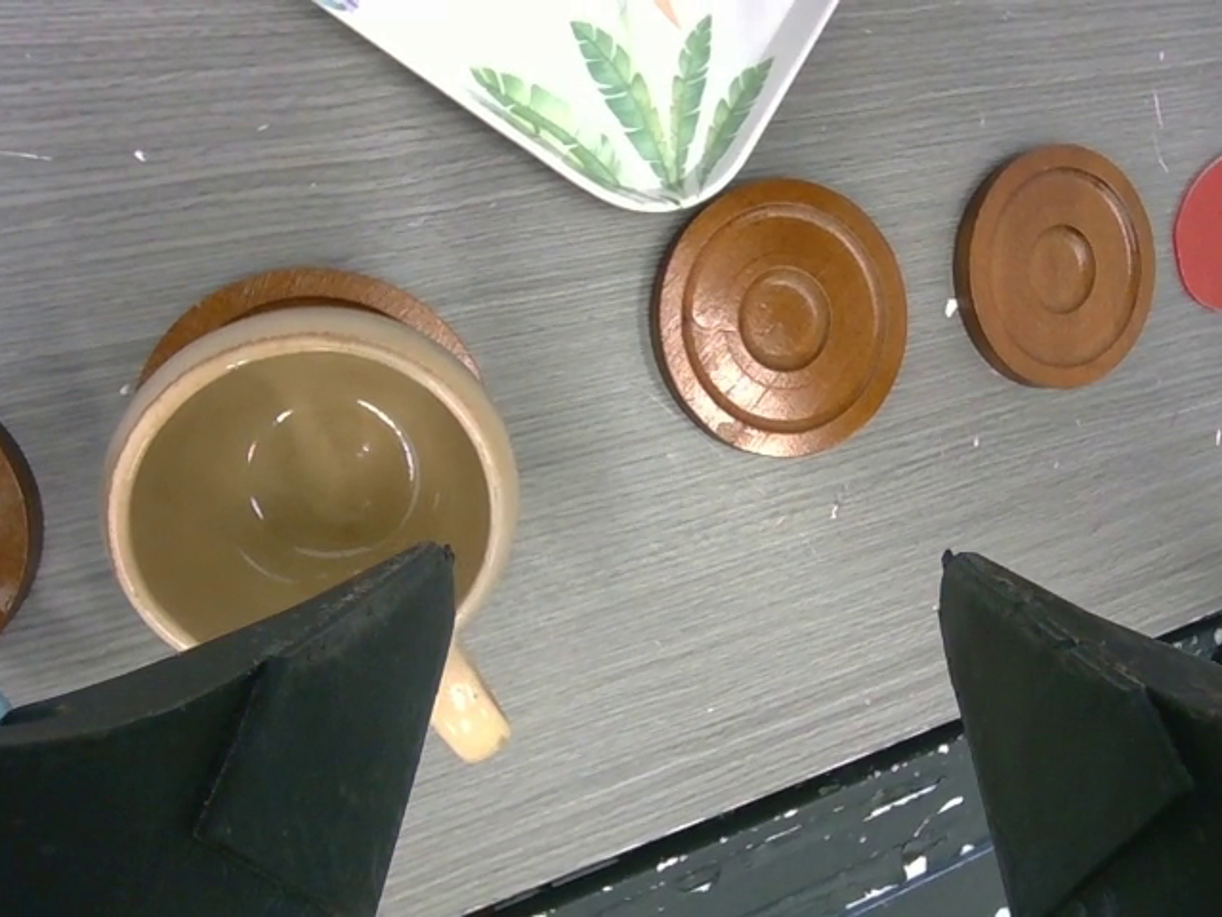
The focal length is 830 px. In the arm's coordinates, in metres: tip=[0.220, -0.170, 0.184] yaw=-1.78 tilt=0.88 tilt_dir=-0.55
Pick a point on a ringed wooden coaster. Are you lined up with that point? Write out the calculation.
Ringed wooden coaster: at (778, 316)
Spot straight below the gripper: (530, 487)
Offset right in the picture: about 0.096 m
Offset up in the picture: about 0.066 m
Picture right, in the arm's axes = (cos(yaw), sin(yaw)) = (cos(-1.78), sin(-1.78)) = (-0.208, -0.978)
Picture up, in the arm's axes = (-sin(yaw), cos(yaw)) = (0.978, -0.208)
Move = offset right * picture right + offset up * picture up = 0.096 * (-0.208, -0.978) + 0.066 * (0.978, -0.208) = (0.045, -0.108) m
Target = tip + move = (0.220, -0.170) + (0.045, -0.108) = (0.265, -0.278) m
Length of the move = sqrt(0.045^2 + (-0.108)^2) = 0.117 m
Lined up (within 0.02 m)? 0.117 >= 0.02, so no
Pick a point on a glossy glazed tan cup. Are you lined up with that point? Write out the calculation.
Glossy glazed tan cup: at (312, 449)
Spot straight below the gripper: (530, 487)
Offset right in the picture: about -0.072 m
Offset up in the picture: about 0.016 m
Picture right, in the arm's axes = (cos(yaw), sin(yaw)) = (cos(-1.78), sin(-1.78)) = (-0.208, -0.978)
Picture up, in the arm's axes = (-sin(yaw), cos(yaw)) = (0.978, -0.208)
Move = offset right * picture right + offset up * picture up = -0.072 * (-0.208, -0.978) + 0.016 * (0.978, -0.208) = (0.031, 0.067) m
Target = tip + move = (0.220, -0.170) + (0.031, 0.067) = (0.251, -0.103) m
Length of the move = sqrt(0.031^2 + 0.067^2) = 0.074 m
Lined up (within 0.02 m)? 0.074 >= 0.02, so no
